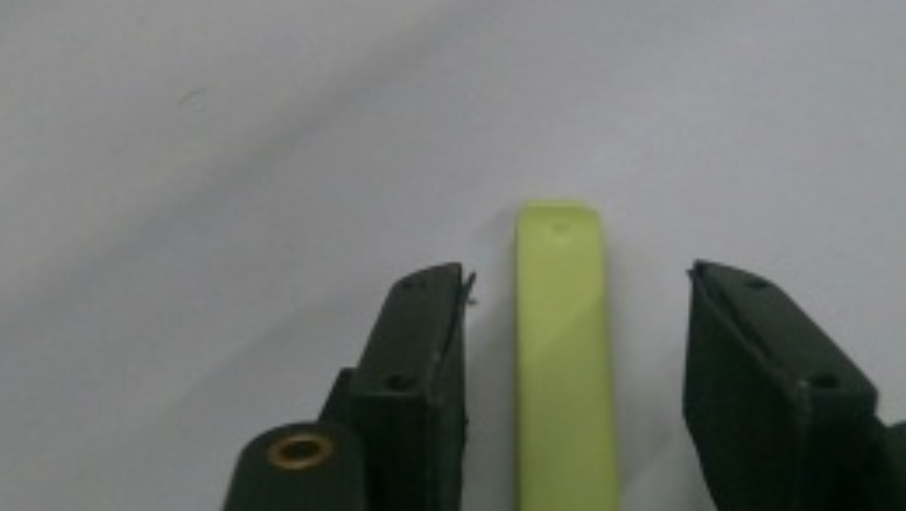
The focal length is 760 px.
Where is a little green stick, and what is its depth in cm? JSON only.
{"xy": [564, 428], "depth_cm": 10.4}
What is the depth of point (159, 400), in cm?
11.4
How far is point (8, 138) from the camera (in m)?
0.132
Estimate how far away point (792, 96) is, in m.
0.145
